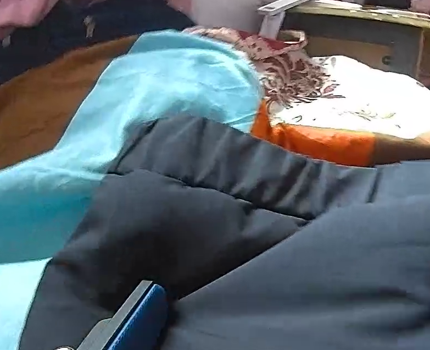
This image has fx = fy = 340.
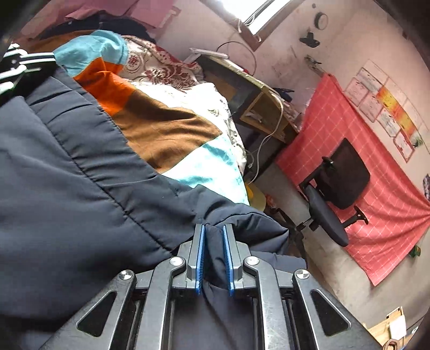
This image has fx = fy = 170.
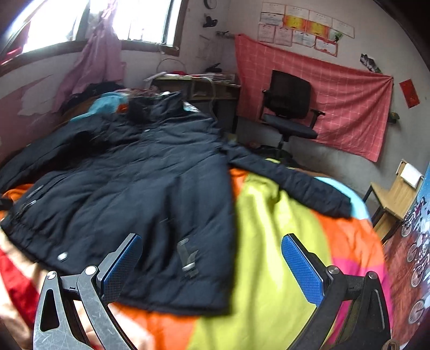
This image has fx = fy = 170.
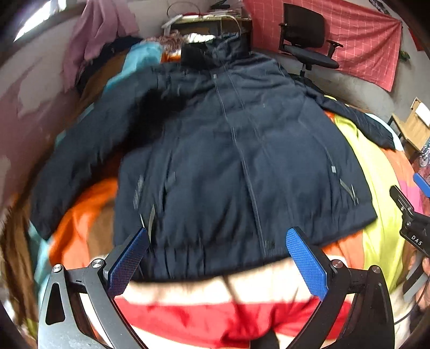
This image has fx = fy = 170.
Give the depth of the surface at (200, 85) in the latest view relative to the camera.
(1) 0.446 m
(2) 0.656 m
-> 1
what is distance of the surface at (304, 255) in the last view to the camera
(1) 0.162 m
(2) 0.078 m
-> 2
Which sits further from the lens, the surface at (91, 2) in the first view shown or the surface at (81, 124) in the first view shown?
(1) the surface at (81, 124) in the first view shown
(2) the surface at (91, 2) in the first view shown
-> 2
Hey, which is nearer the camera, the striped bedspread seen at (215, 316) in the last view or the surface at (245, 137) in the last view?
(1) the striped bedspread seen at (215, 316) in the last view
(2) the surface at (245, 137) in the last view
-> 1
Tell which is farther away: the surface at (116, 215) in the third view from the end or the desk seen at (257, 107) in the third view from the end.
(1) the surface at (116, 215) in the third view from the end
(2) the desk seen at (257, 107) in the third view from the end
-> 2
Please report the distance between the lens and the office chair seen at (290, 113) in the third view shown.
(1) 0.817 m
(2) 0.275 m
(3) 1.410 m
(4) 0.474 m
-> 3
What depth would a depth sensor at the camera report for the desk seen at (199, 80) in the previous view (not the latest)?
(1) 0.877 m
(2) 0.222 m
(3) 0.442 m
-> 1
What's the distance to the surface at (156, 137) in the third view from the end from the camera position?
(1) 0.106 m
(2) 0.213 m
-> 2
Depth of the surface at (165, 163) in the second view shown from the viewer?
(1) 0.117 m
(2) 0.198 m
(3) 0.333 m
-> 2
